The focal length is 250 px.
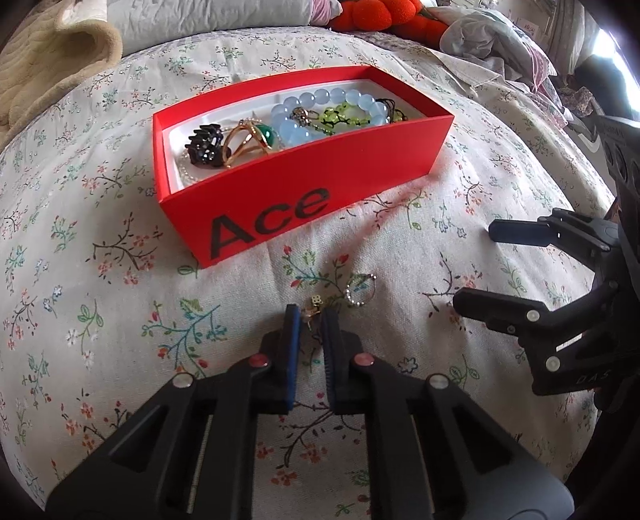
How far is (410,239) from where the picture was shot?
0.14 m

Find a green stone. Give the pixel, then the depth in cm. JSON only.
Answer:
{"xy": [266, 135], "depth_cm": 11.3}

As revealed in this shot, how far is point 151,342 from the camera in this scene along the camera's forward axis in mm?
100

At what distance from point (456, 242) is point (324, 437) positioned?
0.14 meters

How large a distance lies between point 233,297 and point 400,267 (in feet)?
0.30

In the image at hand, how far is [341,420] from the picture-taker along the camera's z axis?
93 mm

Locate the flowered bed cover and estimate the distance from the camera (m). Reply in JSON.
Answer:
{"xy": [120, 320], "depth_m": 0.102}

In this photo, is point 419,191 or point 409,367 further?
point 419,191

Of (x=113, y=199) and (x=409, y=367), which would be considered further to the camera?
(x=113, y=199)

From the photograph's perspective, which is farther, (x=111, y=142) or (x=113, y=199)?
(x=111, y=142)

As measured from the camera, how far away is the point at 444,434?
4.3 cm

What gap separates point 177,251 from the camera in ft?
0.42

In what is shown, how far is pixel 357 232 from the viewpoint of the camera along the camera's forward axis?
14.1 centimetres

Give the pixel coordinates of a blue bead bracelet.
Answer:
[320, 108]

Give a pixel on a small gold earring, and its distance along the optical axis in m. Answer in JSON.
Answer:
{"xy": [314, 304], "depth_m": 0.122}

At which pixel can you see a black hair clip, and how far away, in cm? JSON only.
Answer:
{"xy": [205, 146], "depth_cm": 11.3}

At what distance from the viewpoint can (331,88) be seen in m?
0.16

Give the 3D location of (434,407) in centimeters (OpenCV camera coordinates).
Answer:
(3.6, 4.5, 5.4)

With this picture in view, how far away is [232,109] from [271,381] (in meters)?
0.16

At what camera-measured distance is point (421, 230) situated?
141mm

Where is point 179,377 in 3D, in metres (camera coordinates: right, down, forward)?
(-0.043, 0.041, 0.065)

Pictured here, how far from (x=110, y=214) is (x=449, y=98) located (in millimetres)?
452

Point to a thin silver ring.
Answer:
[360,291]
